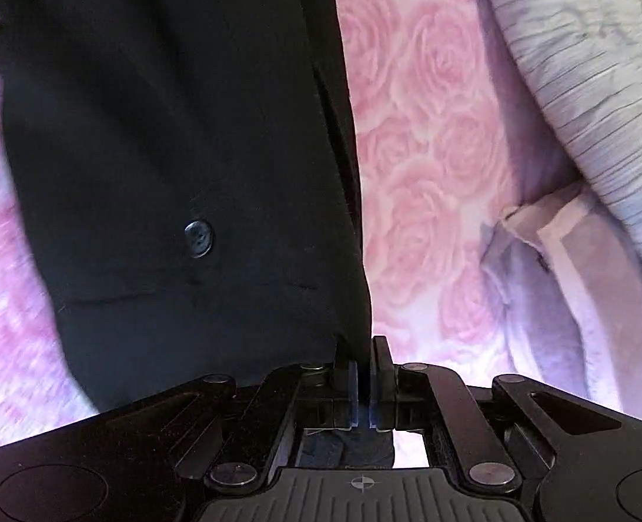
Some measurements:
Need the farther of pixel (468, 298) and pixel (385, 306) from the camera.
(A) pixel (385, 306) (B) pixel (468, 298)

B

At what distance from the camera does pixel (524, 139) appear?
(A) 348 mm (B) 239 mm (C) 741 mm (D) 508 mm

D

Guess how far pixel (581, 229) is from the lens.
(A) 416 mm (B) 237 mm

A

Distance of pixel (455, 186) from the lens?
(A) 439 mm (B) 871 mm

A

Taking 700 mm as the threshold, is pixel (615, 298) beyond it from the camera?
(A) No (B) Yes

A

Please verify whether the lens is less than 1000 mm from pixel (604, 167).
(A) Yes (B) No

A

